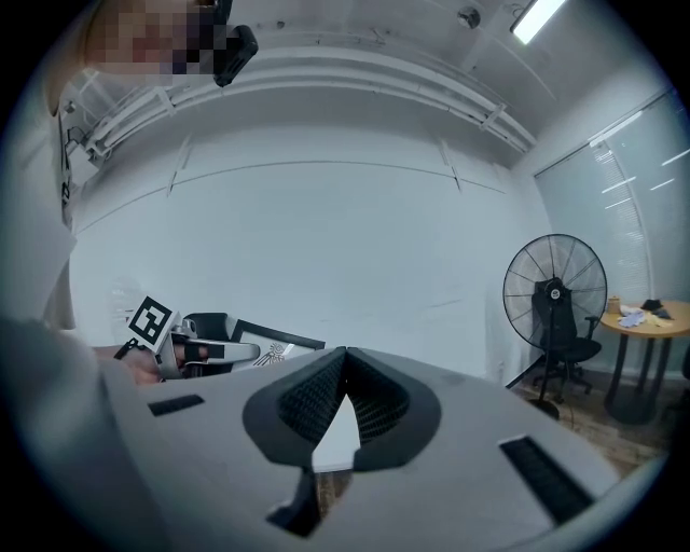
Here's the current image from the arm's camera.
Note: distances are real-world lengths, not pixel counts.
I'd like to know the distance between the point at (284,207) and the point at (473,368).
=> 191.1 cm.
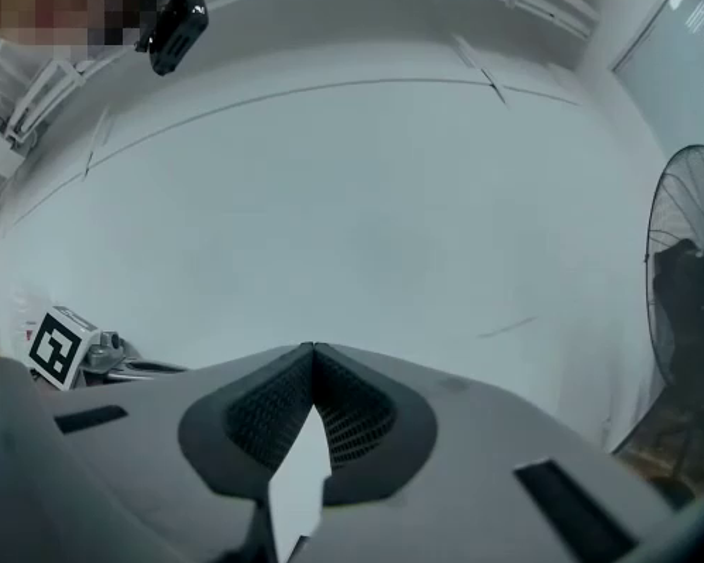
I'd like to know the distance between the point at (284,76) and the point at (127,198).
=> 100.1 cm.
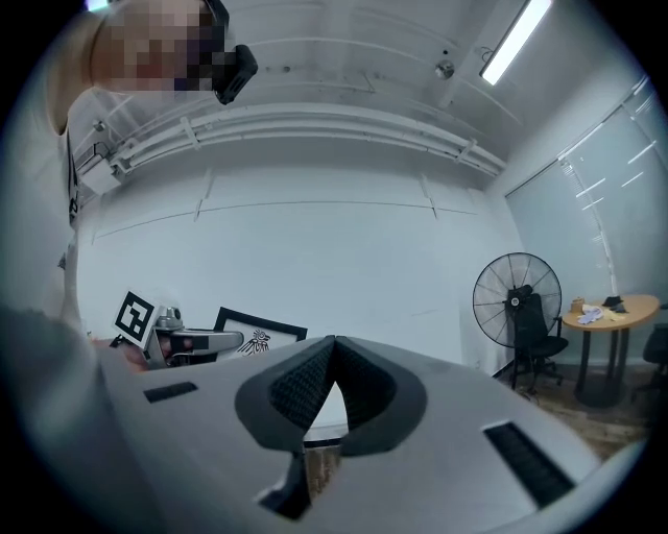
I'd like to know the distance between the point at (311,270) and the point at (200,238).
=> 109.1 cm.
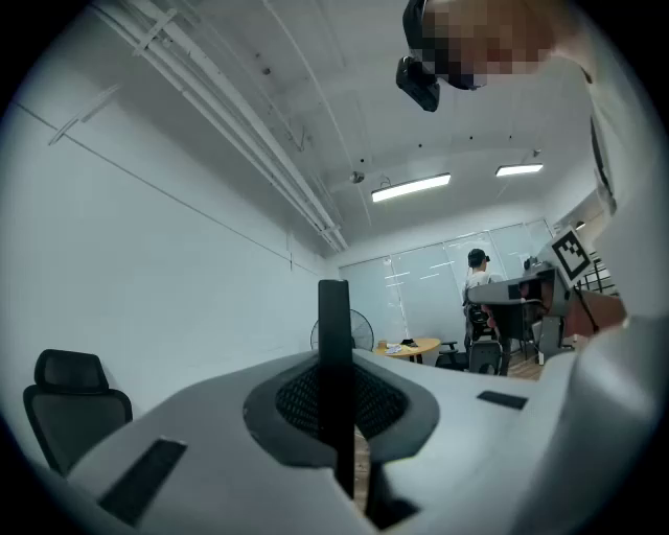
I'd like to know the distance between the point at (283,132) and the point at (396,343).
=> 368.8 cm.
